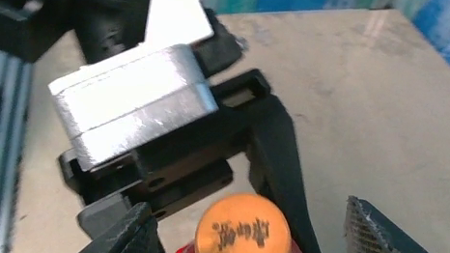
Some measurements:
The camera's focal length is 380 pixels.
Projected onto the approach axis, the distance from the fingertips to the orange cap near (245, 245) comes to 0.7 centimeters.
You point straight at the orange cap near (245, 245) after moving 0.1 centimeters to the left and 1.7 centimeters down.
